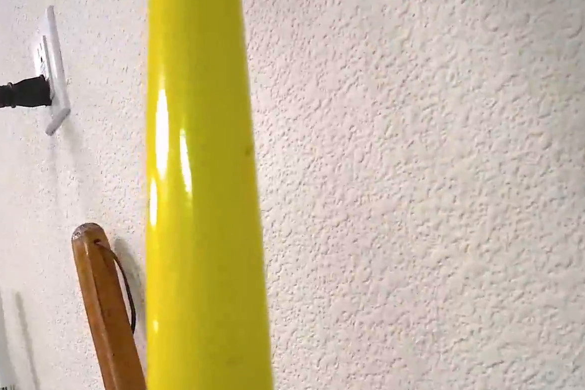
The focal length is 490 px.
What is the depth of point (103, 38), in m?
0.389
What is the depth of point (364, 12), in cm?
20.3
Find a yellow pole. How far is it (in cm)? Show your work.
Location: (204, 120)
Opposite edges: (146, 219), (259, 210)
Apparent span = √((259 − 146)² + (219 − 210)²) = 113 px
Physical span ≈ 2.5 cm
Depth = focal length × physical span / apparent span = 490 × 2.5 / 113 = 10.8 cm
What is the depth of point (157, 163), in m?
0.109
